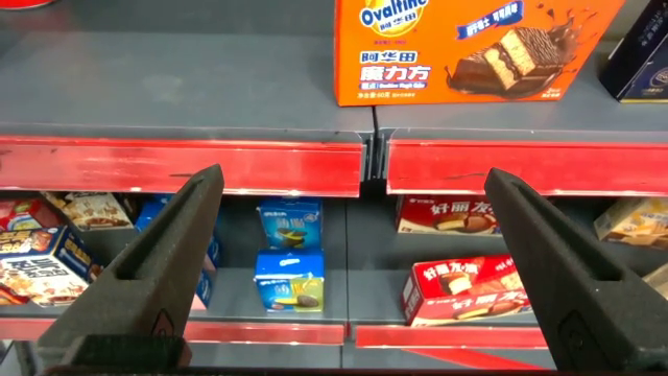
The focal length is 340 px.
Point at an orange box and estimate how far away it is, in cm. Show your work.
Position in the image: (428, 51)
Endpoints: (335, 52), (590, 52)
Size in pixels = 590 - 335 = 255 px
Actual size: about 17.6 cm
Depth = focal length * actual size / size in pixels = 340 * 17.6 / 255 = 23.5 cm
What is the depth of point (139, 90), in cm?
27.5
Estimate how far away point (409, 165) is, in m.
0.245
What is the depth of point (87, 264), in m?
0.513
